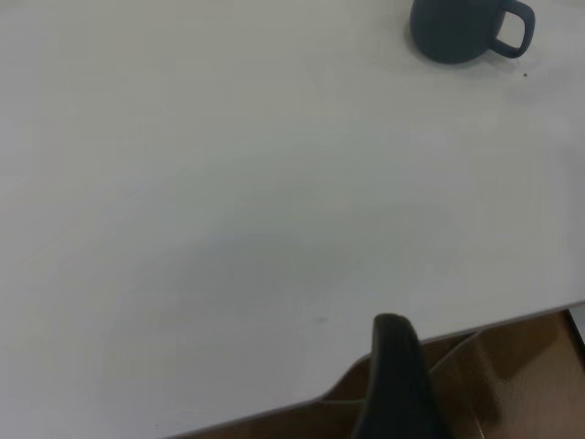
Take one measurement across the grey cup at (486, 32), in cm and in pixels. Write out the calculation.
Physical size ≈ 12.1 cm
Edges: (409, 32), (534, 32)
Apparent size = 534 - 409 = 125 px
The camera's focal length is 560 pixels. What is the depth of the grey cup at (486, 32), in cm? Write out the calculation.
Distance = focal length × physical size / apparent size = 560 × 12.1 / 125 = 54.2 cm
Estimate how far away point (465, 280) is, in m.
0.49
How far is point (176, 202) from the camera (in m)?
0.52
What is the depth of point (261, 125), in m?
0.56
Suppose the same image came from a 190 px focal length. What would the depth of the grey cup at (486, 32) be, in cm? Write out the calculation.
Distance = focal length × physical size / apparent size = 190 × 12.1 / 125 = 18.4 cm
